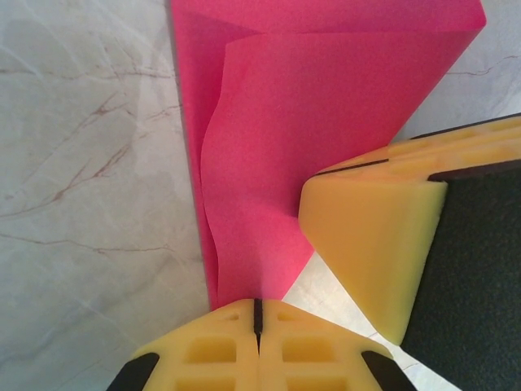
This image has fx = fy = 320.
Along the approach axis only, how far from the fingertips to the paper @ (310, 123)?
0.016 meters
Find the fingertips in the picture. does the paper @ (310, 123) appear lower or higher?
higher
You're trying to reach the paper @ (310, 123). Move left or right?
right
